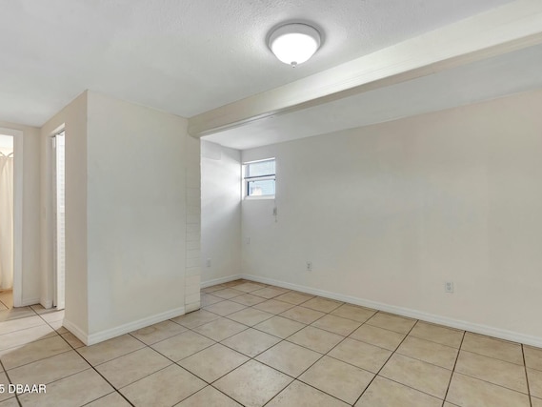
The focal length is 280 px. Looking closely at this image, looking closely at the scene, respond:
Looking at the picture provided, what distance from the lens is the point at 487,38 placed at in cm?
154

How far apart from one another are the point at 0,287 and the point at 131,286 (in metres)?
3.15

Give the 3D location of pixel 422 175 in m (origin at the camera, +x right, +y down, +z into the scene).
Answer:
(1.77, -0.32, 3.24)

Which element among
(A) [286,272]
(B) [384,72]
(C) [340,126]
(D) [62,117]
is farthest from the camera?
(A) [286,272]

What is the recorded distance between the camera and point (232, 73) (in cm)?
227

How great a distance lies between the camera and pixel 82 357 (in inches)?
92.7

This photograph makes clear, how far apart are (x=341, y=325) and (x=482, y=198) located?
198 centimetres

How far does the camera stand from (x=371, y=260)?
3622mm

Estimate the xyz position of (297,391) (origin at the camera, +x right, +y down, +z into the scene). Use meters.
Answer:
(0.19, 1.30, 1.94)

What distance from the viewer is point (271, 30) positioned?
5.63 feet

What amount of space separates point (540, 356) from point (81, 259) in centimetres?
418

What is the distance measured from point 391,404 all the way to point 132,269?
253 cm

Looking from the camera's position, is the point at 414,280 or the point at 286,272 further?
the point at 286,272

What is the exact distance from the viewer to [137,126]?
2952 millimetres

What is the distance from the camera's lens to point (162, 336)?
2.76 metres

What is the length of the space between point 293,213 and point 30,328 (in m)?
3.43

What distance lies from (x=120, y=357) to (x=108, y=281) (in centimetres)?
71

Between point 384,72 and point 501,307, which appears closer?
point 384,72

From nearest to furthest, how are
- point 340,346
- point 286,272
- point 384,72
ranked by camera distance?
point 384,72, point 340,346, point 286,272

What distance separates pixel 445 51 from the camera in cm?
167

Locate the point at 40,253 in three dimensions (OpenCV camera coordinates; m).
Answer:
(-3.08, 0.66, 3.77)

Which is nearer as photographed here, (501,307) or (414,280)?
(501,307)

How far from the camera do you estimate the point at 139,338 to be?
8.90 ft
